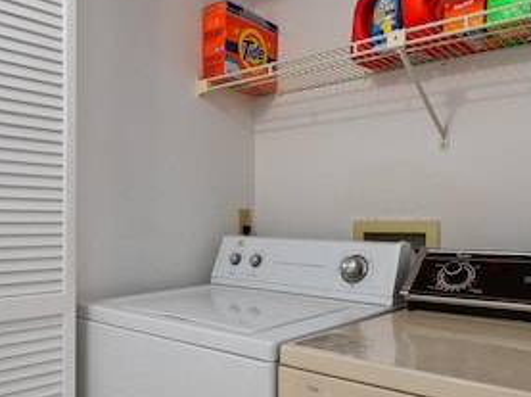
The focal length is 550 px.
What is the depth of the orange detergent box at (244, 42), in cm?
196.2
